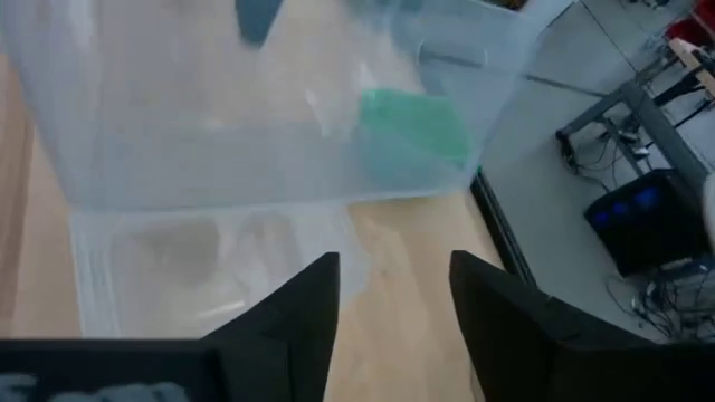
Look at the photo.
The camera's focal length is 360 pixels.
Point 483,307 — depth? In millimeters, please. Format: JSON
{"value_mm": 83}
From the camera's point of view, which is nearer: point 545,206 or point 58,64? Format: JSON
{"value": "point 58,64"}
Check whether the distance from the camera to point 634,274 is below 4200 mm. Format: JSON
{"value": true}
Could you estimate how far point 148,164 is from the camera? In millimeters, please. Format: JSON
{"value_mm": 362}
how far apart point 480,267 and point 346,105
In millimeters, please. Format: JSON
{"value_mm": 468}
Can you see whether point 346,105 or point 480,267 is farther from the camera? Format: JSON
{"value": "point 346,105"}
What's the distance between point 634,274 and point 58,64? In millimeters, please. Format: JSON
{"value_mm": 2606}
